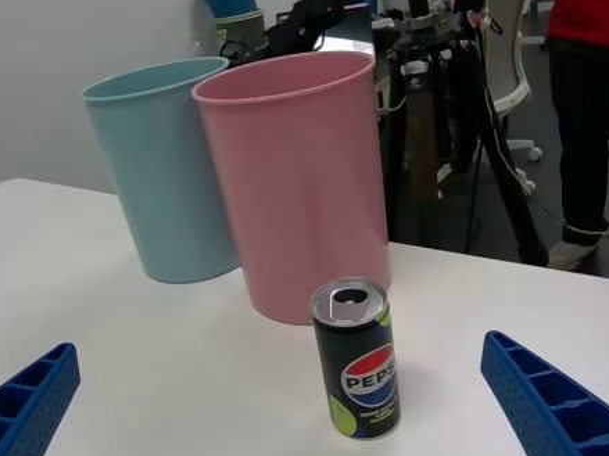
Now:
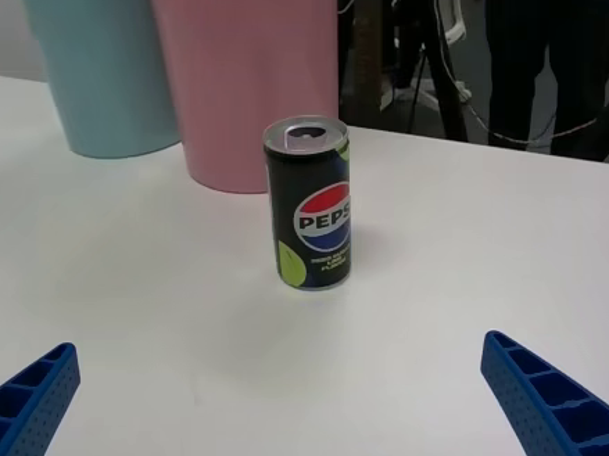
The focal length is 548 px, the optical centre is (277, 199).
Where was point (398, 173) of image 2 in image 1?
[449, 301]
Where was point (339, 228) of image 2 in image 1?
[384, 384]
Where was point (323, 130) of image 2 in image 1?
[366, 294]
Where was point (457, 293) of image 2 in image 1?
[504, 446]
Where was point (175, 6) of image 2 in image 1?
[231, 167]
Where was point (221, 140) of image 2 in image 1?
[277, 279]
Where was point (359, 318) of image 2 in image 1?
out of view
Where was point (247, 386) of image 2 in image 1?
out of view
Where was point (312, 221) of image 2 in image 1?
[358, 381]
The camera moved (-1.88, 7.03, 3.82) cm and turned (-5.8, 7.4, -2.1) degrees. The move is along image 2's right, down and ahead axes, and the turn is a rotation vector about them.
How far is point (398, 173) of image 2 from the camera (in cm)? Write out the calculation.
In image 1: (449, 301)
Lens distortion: small
Corrected for the turn = (449, 301) rotated by (5.8, -7.4, 2.1) degrees = (369, 247)
Shift in y = 247 - 173 = 74 px
Pixels from centre = 247 - 199 = 48 px
Depth = (focal length * move down - pixels from centre * move ahead) / shift = (548 * 7.03 - 48 * 3.82) / 74 = (3852.44 - 183.36) / 74 = 3669.08 / 74 = 49.6 cm
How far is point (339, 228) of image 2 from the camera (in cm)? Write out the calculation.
In image 1: (384, 384)
Lens distortion: small
Corrected for the turn = (384, 384) rotated by (5.8, -7.4, 2.1) degrees = (304, 324)
Shift in y = 324 - 228 = 96 px
Pixels from centre = 324 - 199 = 125 px
Depth = (focal length * move down - pixels from centre * move ahead) / shift = (548 * 7.03 - 125 * 3.82) / 96 = (3852.44 - 477.5) / 96 = 3374.94 / 96 = 35.2 cm
